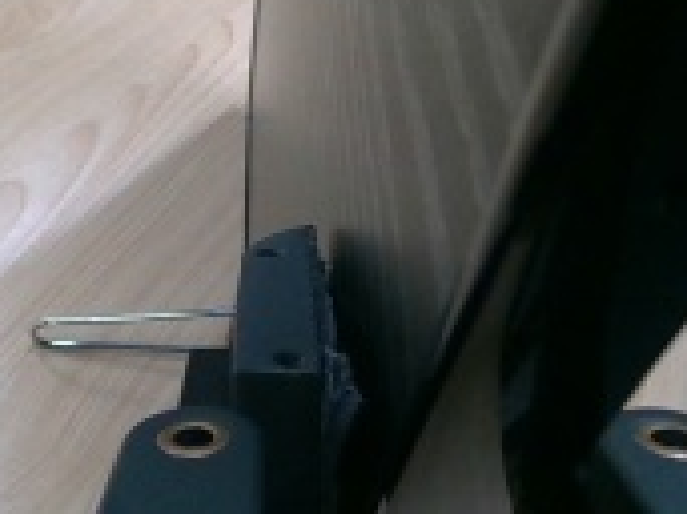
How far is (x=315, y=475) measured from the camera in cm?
8.3

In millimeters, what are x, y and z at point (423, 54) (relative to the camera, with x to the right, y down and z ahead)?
(7, -18, 77)

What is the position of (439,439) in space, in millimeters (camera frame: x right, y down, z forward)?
(8, 15, 71)

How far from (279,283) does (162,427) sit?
0.096 feet

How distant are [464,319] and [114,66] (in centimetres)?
35.5

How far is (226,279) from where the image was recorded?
1.123ft

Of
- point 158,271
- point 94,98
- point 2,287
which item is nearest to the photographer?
point 2,287

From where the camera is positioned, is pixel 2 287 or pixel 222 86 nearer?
pixel 2 287

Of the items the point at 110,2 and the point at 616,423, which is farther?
the point at 110,2

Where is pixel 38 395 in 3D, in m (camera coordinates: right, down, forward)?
(-0.099, 0.045, 0.275)

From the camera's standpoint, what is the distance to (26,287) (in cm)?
29.8

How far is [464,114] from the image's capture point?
0.064m

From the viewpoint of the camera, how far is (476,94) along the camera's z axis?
0.062 m

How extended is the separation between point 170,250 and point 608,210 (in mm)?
297

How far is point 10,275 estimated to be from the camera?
0.978ft

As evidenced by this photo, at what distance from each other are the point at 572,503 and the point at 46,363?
0.237 meters

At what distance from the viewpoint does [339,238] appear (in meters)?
0.120

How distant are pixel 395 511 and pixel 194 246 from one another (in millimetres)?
275

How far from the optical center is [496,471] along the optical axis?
0.071 meters

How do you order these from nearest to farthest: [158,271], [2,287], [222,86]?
[2,287] < [158,271] < [222,86]

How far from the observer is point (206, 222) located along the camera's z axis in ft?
1.170

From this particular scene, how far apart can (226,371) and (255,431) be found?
0.022 m

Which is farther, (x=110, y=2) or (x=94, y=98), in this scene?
(x=110, y=2)
